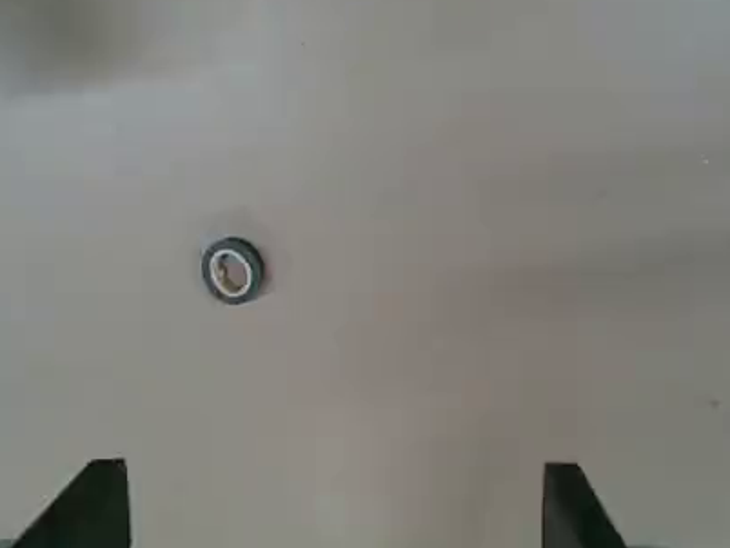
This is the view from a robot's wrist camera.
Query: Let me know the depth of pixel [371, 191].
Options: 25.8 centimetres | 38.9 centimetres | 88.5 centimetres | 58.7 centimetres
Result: 58.7 centimetres
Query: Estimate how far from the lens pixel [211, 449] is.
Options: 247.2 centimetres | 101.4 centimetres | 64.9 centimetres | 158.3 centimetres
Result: 64.9 centimetres
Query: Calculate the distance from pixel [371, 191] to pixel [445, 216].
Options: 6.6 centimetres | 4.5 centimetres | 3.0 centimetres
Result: 6.6 centimetres
